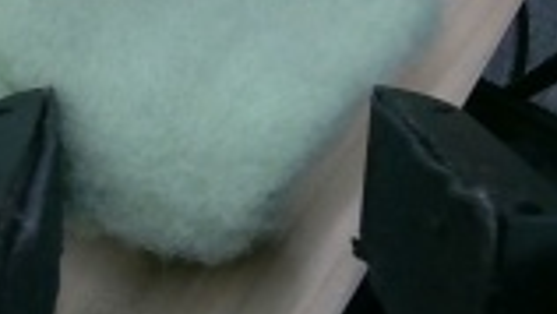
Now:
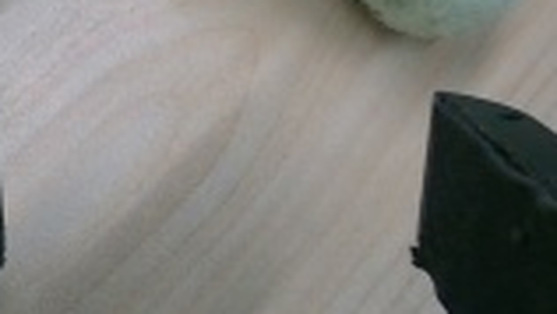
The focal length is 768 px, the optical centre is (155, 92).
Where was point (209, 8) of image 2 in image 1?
out of view
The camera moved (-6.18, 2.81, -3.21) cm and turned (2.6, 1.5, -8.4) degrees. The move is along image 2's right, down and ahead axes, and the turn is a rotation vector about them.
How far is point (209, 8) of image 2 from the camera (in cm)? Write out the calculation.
In image 1: out of view, so can't triangulate
Estimated depth ≈ 14.9 cm
